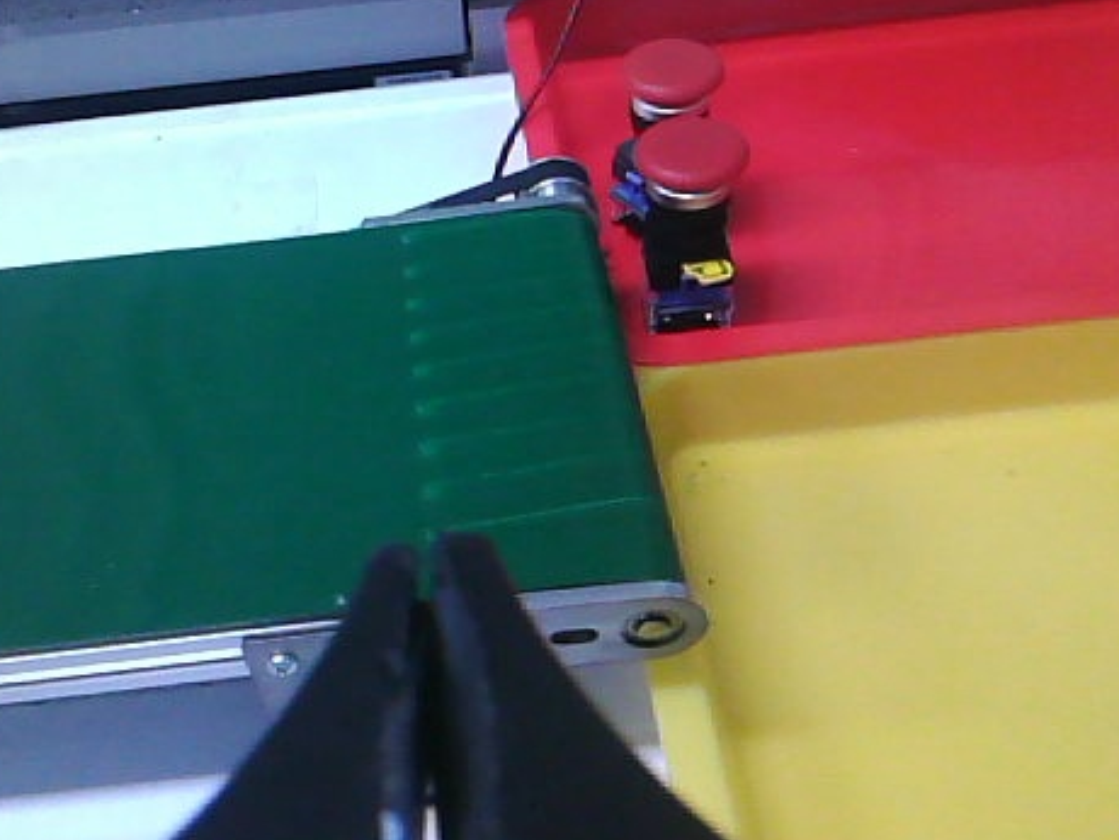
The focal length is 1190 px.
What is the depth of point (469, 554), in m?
0.106
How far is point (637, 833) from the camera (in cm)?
6.7
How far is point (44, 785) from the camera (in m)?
0.346
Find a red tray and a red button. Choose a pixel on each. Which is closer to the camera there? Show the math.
Red tray: at (972, 108), depth ≈ 52.7 cm
Red button: at (685, 154), depth ≈ 39.9 cm
Comparison: 39.9 < 52.7
Closer: red button
